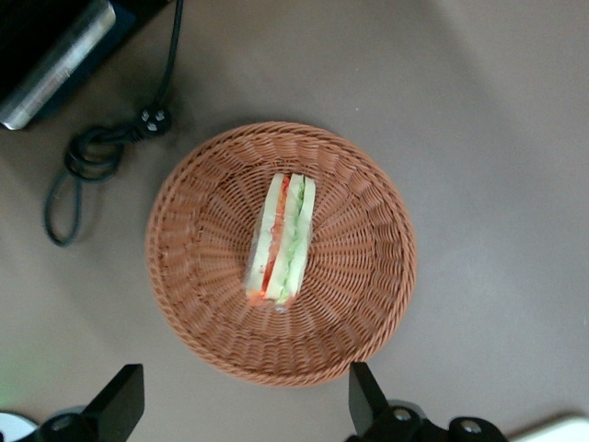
Q: How far into the scene is the round reddish-brown wicker basket at (198, 277), counting from the camera?
A: It's 440 millimetres away.
Q: nearer the camera? the spot at pixel (463, 381) or the sandwich at (281, 239)
A: That would be the sandwich at (281, 239).
Q: Please tell me the depth of the spot at pixel (41, 57) as seen from the camera.
A: The camera is 328 millimetres from the spot at pixel (41, 57).
Q: Between the round reddish-brown wicker basket at (198, 277) and the spot at pixel (11, 191), what's the distance?
A: Looks like 266 millimetres.
Q: Seen from the camera, which is farther off, the spot at pixel (63, 49) or the spot at pixel (11, 191)?
A: The spot at pixel (11, 191) is the more distant one.
Q: what depth is the spot at pixel (90, 122) at
A: Approximately 429 millimetres.
